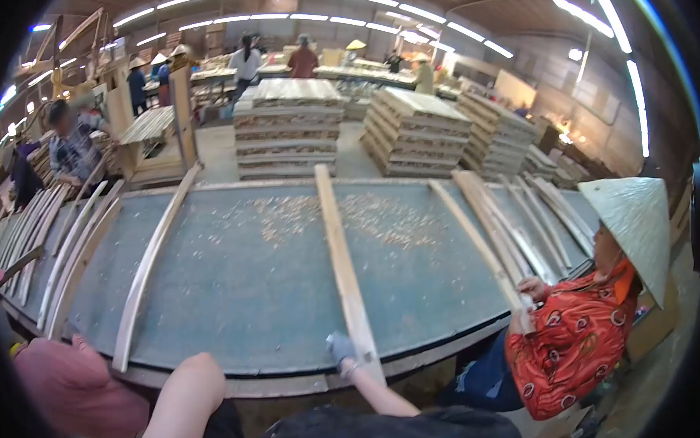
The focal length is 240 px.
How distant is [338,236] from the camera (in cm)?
82.6

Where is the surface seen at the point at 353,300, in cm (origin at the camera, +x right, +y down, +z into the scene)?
(1.2, 23.8, 66.1)

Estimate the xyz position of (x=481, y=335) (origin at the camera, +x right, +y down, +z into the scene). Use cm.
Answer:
(48.2, 42.6, 69.6)

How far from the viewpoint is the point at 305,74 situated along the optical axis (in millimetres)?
2929

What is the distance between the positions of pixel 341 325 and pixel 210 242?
0.554 m

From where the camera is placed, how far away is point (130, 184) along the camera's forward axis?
1.412 m

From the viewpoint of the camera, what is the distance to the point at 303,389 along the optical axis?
47.7cm

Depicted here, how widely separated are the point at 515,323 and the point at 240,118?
7.165 feet

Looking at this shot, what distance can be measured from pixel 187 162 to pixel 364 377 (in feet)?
7.140

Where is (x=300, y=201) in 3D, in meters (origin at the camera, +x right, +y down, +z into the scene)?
(-0.211, -0.075, 1.005)

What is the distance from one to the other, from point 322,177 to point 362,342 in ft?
2.395

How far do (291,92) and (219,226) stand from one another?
1.543 meters

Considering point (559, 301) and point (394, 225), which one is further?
point (394, 225)

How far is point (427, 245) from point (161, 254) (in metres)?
1.044

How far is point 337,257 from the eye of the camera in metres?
0.762

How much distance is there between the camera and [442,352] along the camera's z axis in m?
0.608

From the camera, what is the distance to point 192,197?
886mm

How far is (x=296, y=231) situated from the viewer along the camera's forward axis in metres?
0.881

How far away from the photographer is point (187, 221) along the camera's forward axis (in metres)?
0.802
